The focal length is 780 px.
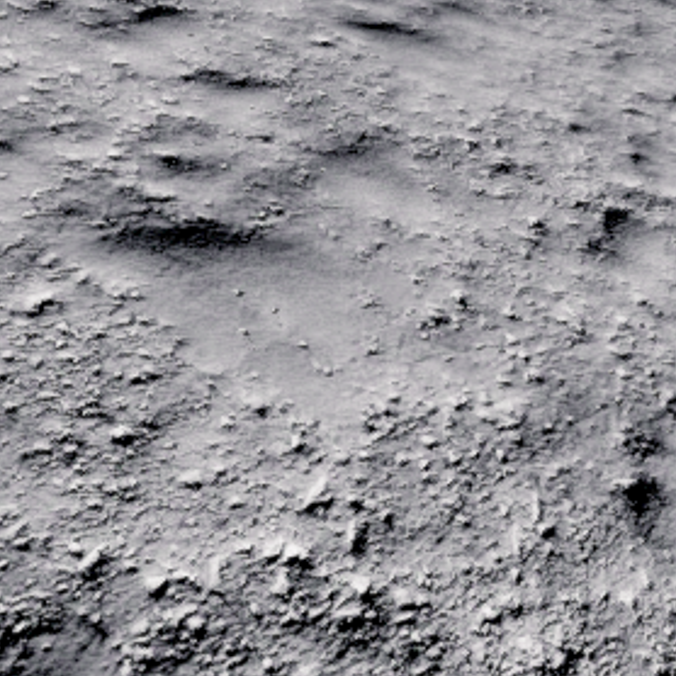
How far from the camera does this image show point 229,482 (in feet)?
11.4

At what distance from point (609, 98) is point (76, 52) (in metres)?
5.48

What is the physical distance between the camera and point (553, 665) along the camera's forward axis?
3.33m

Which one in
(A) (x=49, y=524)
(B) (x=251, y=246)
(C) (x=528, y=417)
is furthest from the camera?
(B) (x=251, y=246)

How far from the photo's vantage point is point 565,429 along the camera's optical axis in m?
4.30

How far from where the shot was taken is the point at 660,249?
6050 mm

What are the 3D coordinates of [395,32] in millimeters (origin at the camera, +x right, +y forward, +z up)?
(591, 7520, 3105)

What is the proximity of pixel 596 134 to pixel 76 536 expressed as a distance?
6057 mm

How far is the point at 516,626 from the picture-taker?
134 inches

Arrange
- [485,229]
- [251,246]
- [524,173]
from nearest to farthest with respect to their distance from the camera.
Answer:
1. [251,246]
2. [485,229]
3. [524,173]

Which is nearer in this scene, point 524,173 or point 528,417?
point 528,417

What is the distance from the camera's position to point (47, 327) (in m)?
3.74

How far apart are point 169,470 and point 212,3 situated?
485cm

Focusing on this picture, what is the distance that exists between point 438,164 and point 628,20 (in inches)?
245

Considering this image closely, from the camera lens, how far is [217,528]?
130 inches

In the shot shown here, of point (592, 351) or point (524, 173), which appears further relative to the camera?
point (524, 173)

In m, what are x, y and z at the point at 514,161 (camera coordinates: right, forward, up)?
(1.50, 6.34, 1.50)

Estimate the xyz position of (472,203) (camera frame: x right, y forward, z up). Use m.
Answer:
(1.02, 5.67, 1.03)

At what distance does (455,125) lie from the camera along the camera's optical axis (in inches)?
255

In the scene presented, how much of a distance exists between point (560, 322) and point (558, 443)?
3.42ft

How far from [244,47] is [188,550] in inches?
177

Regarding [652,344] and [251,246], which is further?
[652,344]

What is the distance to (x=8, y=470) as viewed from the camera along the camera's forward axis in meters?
3.22
